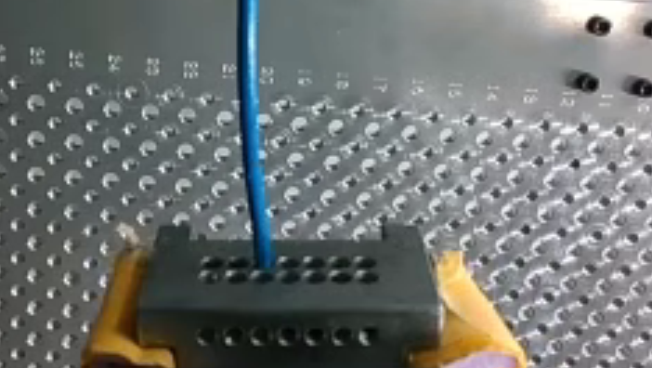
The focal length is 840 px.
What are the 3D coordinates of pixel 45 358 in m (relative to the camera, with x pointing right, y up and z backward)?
(-0.163, -0.102, -0.483)

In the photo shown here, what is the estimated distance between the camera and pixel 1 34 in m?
0.42

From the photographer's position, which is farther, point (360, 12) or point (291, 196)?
point (291, 196)

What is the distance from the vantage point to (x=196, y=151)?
1.470ft

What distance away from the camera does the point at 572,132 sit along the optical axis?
0.46 m

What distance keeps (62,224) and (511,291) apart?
10.08 inches

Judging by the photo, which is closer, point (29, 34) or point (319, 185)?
point (29, 34)

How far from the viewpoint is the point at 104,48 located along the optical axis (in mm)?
427

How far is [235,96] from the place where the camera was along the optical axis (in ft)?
1.44

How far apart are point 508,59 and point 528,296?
0.14 metres

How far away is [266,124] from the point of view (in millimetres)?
450

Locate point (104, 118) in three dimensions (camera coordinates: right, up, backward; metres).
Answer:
(-0.118, 0.035, -0.439)

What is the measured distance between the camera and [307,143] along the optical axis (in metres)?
0.45

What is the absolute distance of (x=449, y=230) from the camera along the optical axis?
47.3 cm

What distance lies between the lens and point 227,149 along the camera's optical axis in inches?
17.76

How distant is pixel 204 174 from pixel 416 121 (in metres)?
0.12

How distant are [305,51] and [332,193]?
8.1cm

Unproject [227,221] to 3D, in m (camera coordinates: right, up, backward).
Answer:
(-0.055, -0.021, -0.463)

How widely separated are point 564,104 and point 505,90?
0.03 m

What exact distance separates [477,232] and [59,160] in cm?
23.4

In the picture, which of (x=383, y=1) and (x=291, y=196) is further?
(x=291, y=196)
